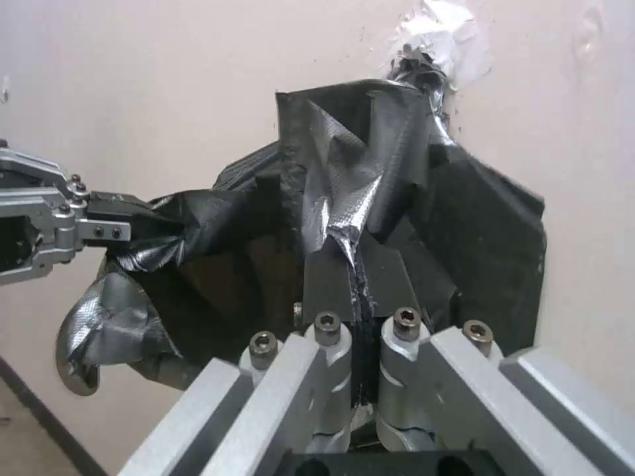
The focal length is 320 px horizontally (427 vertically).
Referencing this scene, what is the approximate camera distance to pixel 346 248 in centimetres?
13.0
